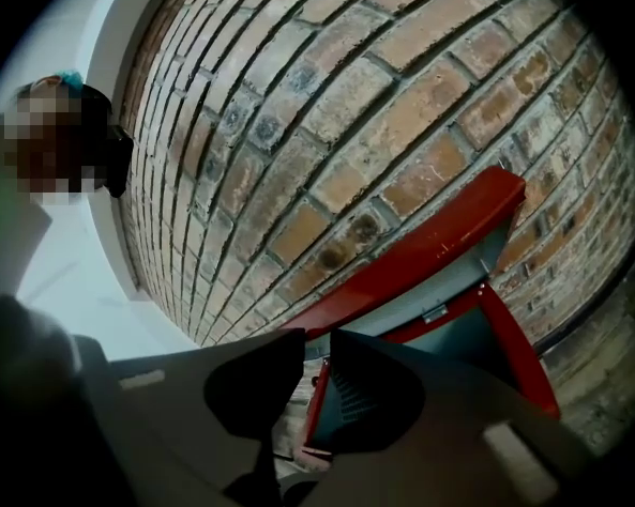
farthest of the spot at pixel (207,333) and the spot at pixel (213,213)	The spot at pixel (207,333).
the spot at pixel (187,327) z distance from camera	31 inches.
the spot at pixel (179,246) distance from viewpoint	14 inches.
